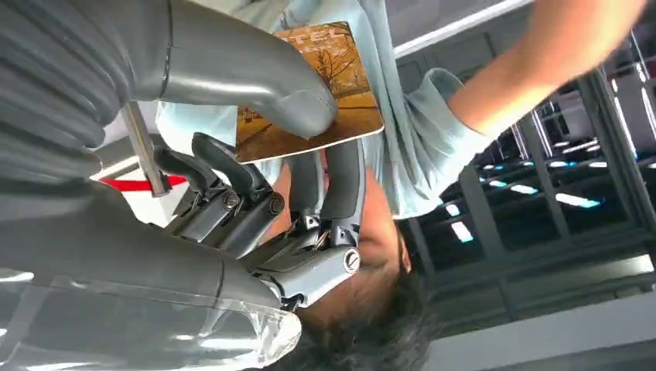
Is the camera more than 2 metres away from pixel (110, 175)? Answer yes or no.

Yes.

